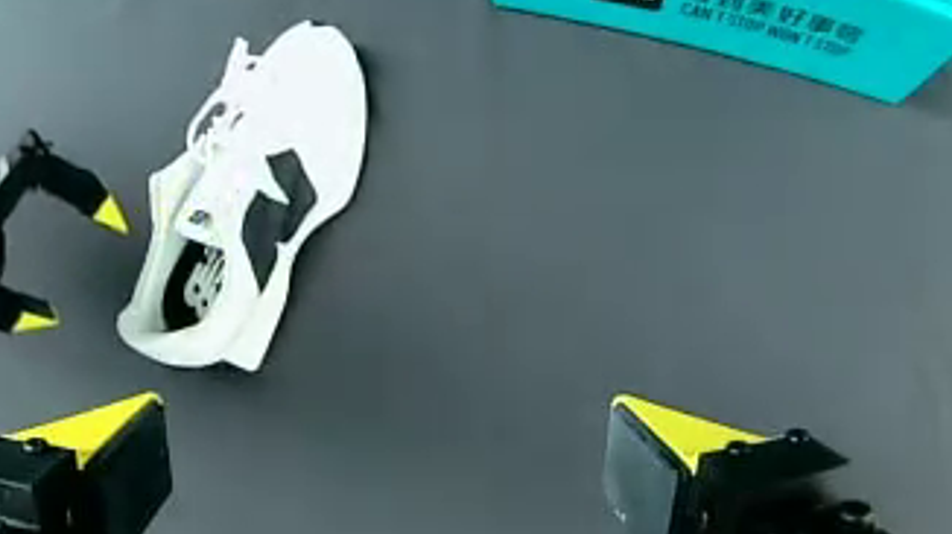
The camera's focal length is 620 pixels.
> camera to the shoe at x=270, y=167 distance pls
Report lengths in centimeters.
44.8 cm
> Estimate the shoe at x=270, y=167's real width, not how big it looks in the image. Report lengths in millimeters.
122 mm
